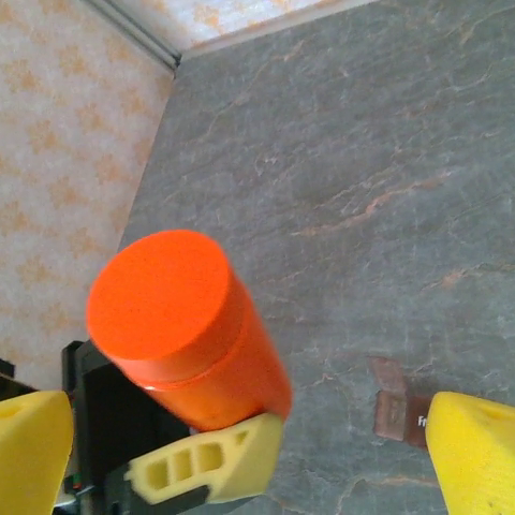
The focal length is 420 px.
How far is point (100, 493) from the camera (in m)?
0.184
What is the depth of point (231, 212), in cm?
57.6
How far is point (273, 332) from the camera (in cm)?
47.5
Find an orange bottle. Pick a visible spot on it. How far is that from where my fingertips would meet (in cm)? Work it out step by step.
Where the fingertips would meet: at (250, 411), depth: about 9.3 cm
Orange bottle: at (172, 315), depth: about 13.0 cm
Ahead = object depth - fingertip depth = 13.0 - 9.3 = 3.7 cm
Right of the fingertips: about -2.4 cm
Down from the fingertips: about -1.6 cm
Total distance = sqrt(ahead^2 + right^2 + down^2) = sqrt(3.7^2 + (-2.4)^2 + (-1.6)^2) = 4.7 cm
